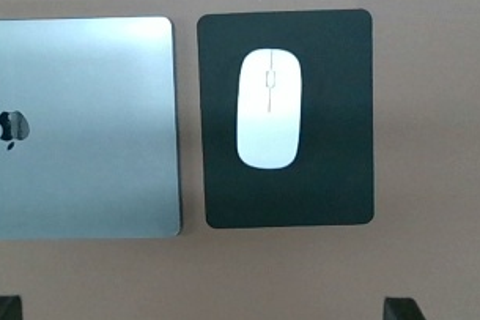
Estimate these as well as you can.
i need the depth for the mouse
58.0 cm
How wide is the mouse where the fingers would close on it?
5.8 cm
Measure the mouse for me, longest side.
11.3 cm
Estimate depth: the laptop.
57.6 cm
